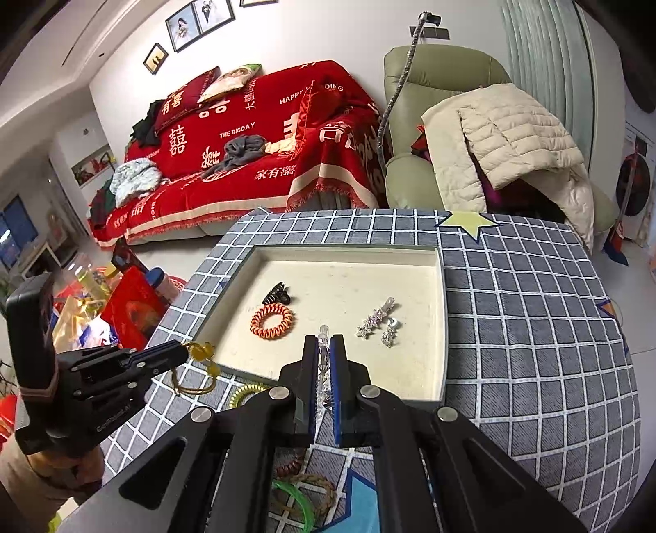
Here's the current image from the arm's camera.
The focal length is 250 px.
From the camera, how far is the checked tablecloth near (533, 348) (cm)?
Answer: 21.1
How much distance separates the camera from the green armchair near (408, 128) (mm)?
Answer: 926
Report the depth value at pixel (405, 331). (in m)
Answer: 0.277
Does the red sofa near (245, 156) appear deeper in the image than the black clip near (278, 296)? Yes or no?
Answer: yes
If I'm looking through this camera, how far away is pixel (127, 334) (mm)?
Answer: 431
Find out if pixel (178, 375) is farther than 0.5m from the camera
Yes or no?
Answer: no
